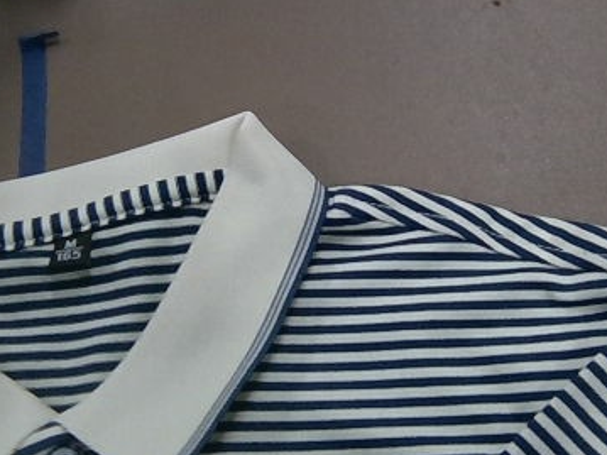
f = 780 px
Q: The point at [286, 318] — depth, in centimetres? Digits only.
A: 26.2
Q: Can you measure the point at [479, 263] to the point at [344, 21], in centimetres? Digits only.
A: 11.4
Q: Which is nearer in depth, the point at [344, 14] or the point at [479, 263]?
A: point at [479, 263]
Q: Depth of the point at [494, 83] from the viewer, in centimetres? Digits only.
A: 29.1
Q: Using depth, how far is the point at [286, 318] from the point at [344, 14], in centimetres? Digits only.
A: 12.8
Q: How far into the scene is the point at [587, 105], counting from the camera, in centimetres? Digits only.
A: 28.2
